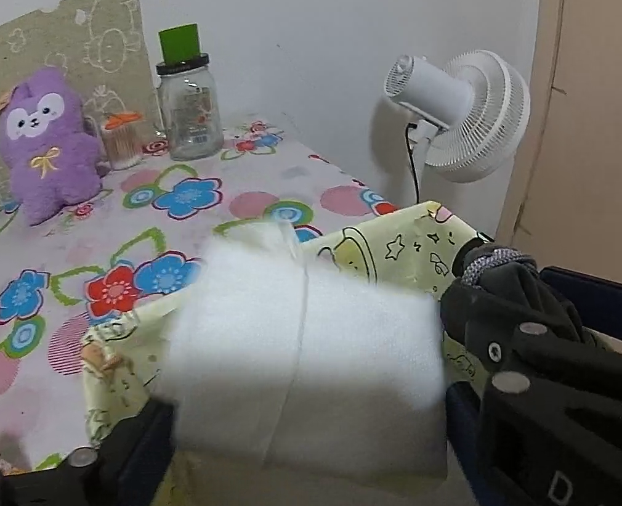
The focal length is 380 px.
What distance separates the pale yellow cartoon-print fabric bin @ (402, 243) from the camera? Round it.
Maybe 0.20 m.

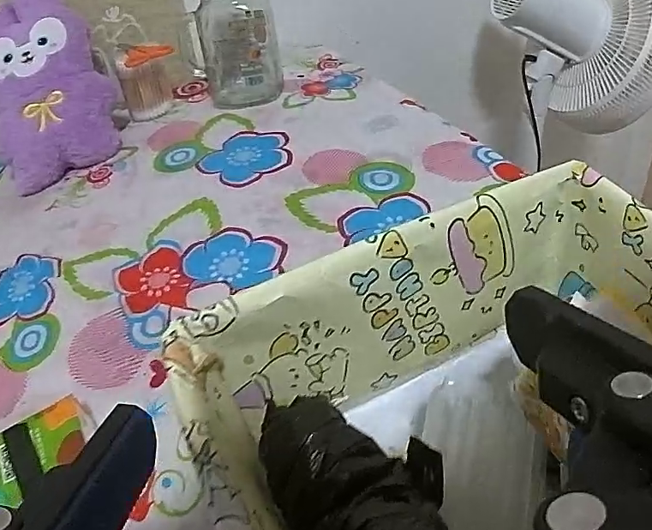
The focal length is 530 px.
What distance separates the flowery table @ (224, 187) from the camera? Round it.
Maybe 0.42 m.

